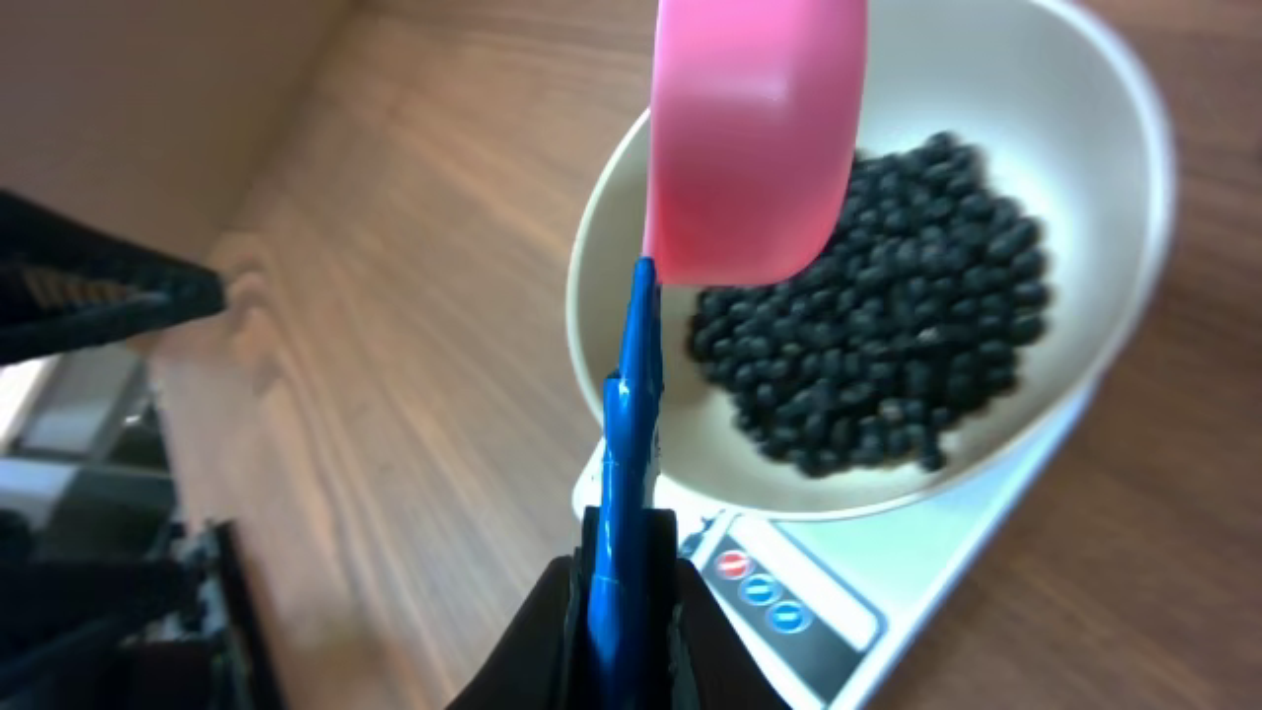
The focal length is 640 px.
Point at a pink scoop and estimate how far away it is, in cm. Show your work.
Pixel: (760, 60)
Opposite edges: (651, 136), (852, 146)
Size in the image = sqrt((852 - 651)^2 + (146 - 136)^2) = 201 px
True size ≈ 3.6 cm
Distance from the camera = focal length * true size / size in the image = 640 * 3.6 / 201 = 11.5 cm
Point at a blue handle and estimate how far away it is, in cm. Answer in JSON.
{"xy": [633, 385], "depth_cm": 9.3}
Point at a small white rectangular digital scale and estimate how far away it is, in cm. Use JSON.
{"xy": [831, 590], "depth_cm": 22.6}
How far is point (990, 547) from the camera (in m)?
0.220
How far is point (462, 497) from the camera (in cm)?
38.5
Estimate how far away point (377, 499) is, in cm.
43.5
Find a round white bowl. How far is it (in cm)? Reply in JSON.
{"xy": [1010, 71], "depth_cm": 18.1}
